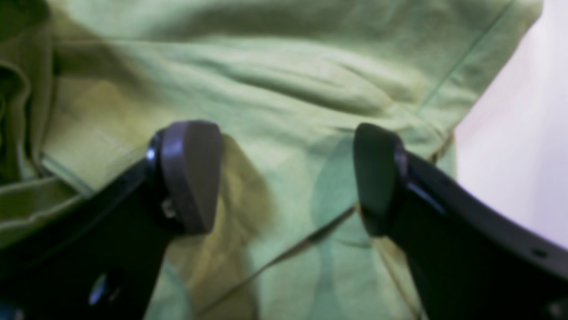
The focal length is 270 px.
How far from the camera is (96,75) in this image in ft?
0.352

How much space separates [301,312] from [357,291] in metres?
0.022

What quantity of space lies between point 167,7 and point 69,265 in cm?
9.3

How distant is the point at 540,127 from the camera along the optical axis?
0.445 ft

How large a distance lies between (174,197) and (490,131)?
14.9cm

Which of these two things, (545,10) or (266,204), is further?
(545,10)

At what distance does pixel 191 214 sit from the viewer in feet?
0.266

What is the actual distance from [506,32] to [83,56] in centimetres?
15.6

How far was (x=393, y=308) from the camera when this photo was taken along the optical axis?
9.6cm

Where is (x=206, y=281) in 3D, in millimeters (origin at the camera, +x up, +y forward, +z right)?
(-44, 97, -28)

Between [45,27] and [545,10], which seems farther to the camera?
[545,10]

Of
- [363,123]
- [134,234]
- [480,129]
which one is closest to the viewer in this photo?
[134,234]

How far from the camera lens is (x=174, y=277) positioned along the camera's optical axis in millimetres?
97

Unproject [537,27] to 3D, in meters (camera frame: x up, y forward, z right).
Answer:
(0.070, 0.137, 0.134)

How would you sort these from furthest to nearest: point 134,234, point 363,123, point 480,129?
point 480,129
point 363,123
point 134,234

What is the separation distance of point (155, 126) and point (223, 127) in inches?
1.06

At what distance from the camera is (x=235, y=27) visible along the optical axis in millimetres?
103

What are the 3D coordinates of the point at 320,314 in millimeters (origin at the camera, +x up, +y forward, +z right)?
(-57, 98, 14)

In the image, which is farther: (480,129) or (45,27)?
(480,129)

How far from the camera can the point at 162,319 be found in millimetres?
96

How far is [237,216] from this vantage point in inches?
3.97

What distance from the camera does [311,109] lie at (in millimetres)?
102

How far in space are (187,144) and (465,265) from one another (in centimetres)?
7.6
